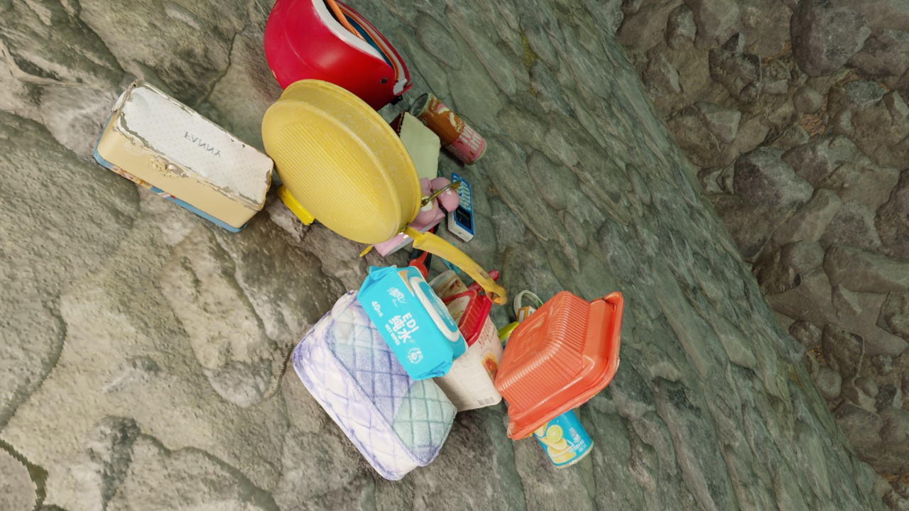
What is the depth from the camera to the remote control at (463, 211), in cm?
108.9
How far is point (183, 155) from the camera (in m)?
0.664
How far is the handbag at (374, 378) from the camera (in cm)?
72.6
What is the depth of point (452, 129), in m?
1.123
